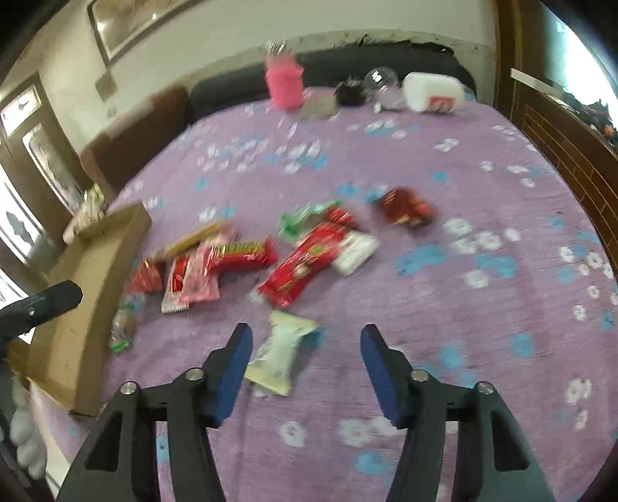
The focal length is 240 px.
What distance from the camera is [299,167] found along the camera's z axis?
301mm

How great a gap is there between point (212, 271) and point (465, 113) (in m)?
0.567

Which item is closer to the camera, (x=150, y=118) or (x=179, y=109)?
(x=150, y=118)

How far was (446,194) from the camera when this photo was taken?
0.743 ft

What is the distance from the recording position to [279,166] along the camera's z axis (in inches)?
12.35

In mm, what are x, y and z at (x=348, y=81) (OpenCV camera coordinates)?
(93, -404, 395)

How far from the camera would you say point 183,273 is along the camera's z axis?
21.7cm

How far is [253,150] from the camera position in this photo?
370 mm

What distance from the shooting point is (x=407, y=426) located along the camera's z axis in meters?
0.060

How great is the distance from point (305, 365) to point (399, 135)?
358mm

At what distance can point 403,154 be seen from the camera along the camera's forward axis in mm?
284

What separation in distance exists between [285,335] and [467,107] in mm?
620

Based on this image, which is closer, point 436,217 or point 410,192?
point 410,192

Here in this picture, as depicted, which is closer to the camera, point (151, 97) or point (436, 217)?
point (436, 217)

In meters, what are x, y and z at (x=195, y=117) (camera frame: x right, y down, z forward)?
(-0.786, -1.068, 1.319)

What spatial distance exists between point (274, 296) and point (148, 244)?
22.8cm

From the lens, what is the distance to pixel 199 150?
450 millimetres
